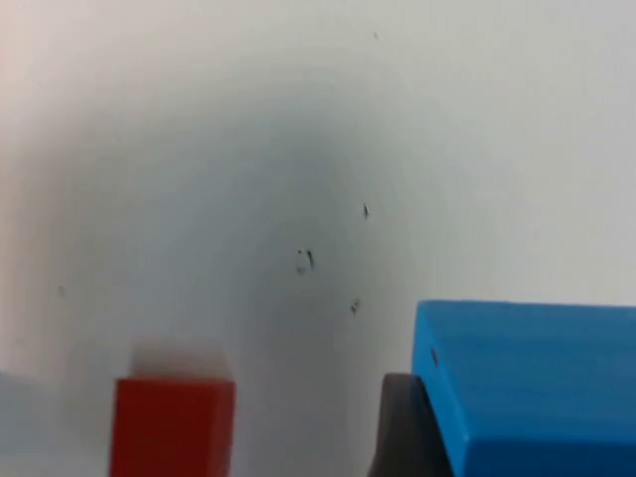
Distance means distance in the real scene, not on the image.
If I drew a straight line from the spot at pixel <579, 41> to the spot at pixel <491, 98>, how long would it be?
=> 5.7 cm
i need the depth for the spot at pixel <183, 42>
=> 34.9 cm
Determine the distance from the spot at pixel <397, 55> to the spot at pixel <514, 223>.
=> 11.4 cm
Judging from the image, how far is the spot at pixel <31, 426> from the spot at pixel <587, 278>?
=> 31.0 cm
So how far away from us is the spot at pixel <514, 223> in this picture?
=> 32.7 cm
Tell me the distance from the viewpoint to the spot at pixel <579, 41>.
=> 33.3 cm
